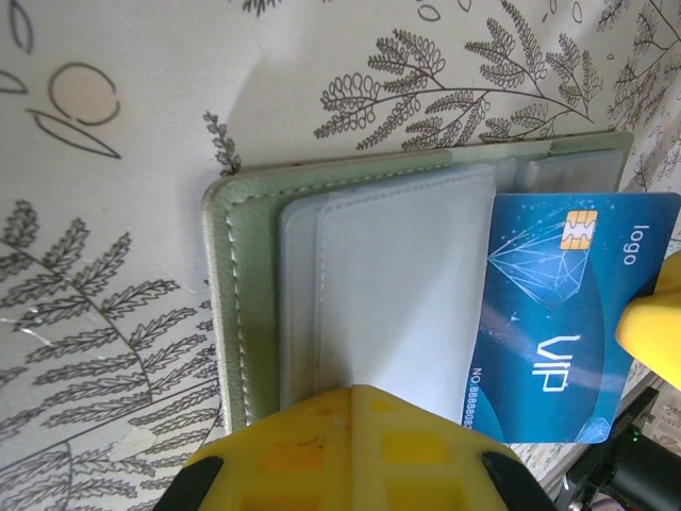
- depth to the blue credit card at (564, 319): 118 millimeters
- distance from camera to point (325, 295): 81 millimeters
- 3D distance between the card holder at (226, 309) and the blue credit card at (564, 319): 96 millimeters
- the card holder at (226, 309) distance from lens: 72 millimeters
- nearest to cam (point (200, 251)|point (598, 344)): Point (200, 251)
